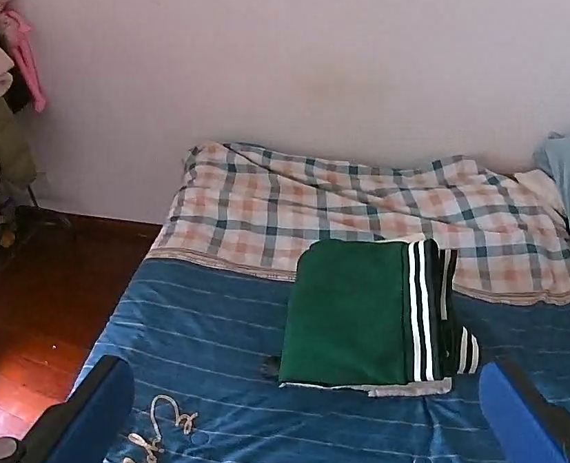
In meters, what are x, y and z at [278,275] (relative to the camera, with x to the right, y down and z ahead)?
(-0.014, 0.100, 0.942)

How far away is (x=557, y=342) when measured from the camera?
0.744 meters

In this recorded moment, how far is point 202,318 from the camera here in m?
0.841

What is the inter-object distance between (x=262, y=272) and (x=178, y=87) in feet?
2.232

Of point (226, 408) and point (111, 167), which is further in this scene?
point (111, 167)

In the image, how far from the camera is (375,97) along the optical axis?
1.125m

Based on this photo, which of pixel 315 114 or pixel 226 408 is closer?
pixel 226 408

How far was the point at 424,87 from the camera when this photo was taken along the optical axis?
42.12 inches

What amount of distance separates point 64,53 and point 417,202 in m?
1.269

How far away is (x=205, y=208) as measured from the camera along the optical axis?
3.635ft

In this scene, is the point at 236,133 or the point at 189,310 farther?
the point at 236,133

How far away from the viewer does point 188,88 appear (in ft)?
4.046

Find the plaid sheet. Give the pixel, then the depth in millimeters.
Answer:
(350, 200), 1124 millimeters

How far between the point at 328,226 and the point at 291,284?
21.1 centimetres

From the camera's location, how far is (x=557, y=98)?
970mm

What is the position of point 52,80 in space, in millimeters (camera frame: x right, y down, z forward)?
(-867, -559, 1316)

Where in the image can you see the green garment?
(357, 314)

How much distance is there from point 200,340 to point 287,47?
0.800m

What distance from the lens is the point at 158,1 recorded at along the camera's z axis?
1066 mm
